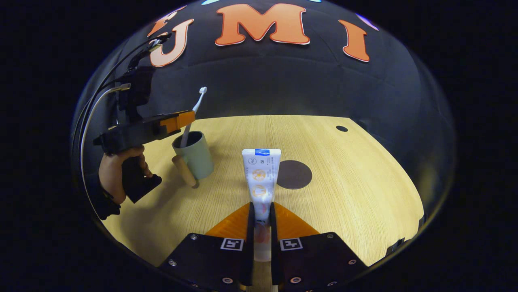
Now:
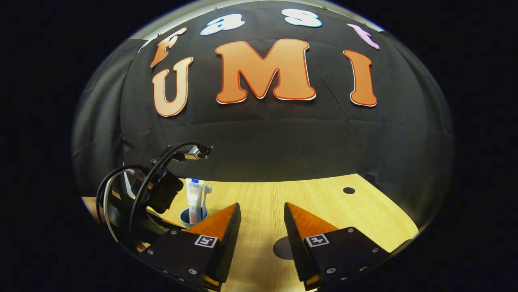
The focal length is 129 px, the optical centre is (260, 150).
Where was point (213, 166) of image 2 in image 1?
[210, 104]
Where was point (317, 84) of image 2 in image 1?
[311, 35]
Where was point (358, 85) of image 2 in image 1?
[351, 42]
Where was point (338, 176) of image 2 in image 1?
[331, 116]
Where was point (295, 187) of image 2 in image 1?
[289, 120]
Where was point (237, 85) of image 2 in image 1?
[236, 32]
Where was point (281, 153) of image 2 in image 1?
[276, 88]
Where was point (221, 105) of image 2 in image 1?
[220, 47]
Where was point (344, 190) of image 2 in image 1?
[337, 127]
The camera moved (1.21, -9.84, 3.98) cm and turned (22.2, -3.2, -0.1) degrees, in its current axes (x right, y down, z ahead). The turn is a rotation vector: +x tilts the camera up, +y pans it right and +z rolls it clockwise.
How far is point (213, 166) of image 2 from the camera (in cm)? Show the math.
Same point in image 1: (210, 104)
Lens distortion: too large to triangulate
Depth ≈ 54.3 cm
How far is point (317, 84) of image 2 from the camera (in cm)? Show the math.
Same point in image 1: (311, 35)
Lens distortion: too large to triangulate
Depth ≈ 36.3 cm
